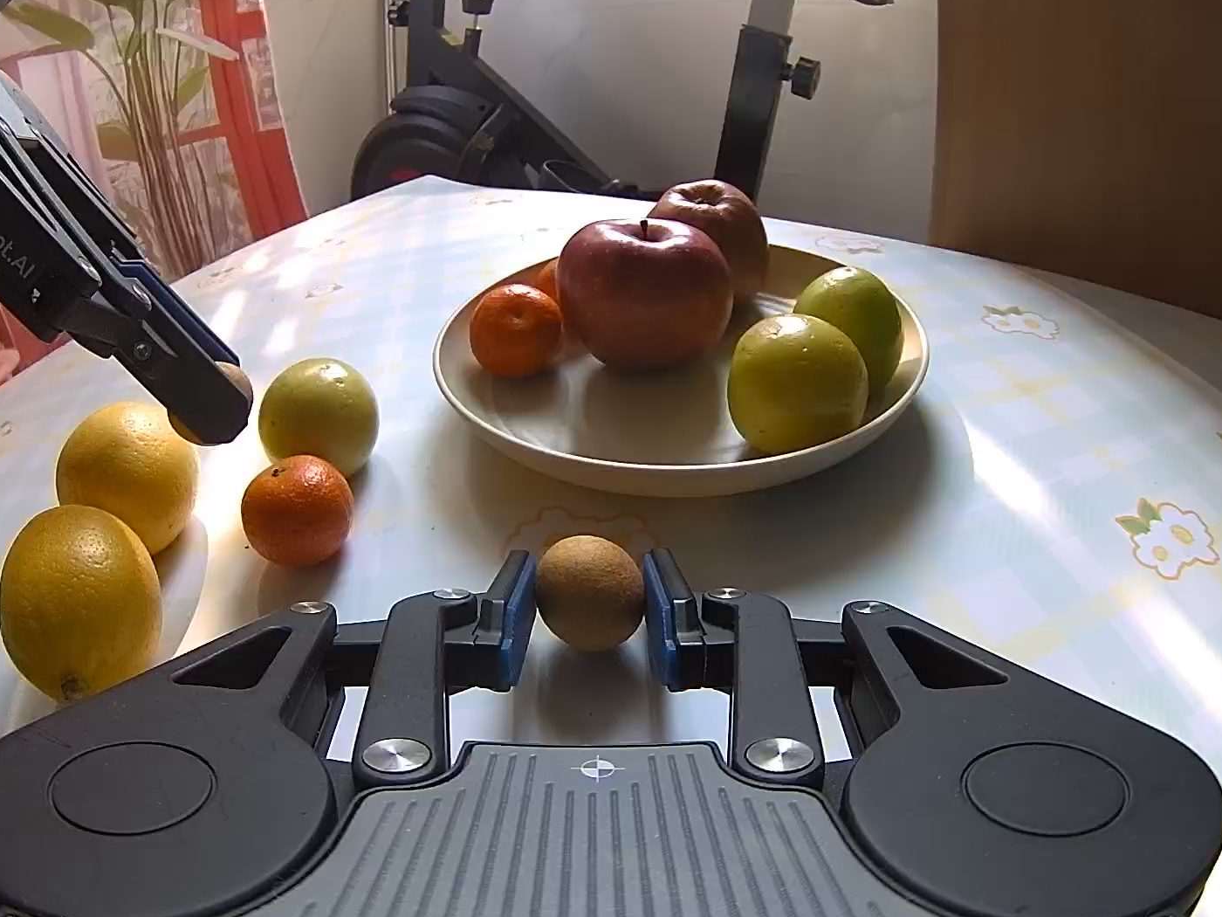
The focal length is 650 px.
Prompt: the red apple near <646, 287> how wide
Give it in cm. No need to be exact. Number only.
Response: 6

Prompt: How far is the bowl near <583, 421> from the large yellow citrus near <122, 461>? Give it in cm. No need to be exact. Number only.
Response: 17

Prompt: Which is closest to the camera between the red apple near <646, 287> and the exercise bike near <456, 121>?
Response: red apple

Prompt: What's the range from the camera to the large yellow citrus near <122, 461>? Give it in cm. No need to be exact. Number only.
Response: 18

